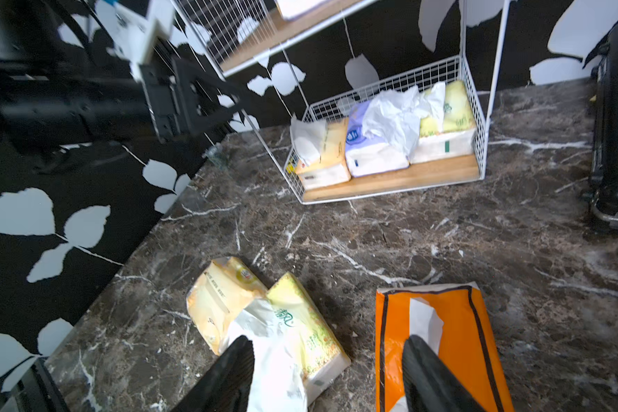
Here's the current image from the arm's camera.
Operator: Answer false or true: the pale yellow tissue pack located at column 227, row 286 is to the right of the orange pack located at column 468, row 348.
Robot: false
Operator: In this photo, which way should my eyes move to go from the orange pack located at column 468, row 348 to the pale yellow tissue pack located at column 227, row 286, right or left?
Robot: left
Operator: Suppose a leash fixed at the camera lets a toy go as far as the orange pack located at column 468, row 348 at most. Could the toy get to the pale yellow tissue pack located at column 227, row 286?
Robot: no
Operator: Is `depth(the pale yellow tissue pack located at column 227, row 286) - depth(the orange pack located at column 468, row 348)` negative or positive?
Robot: positive
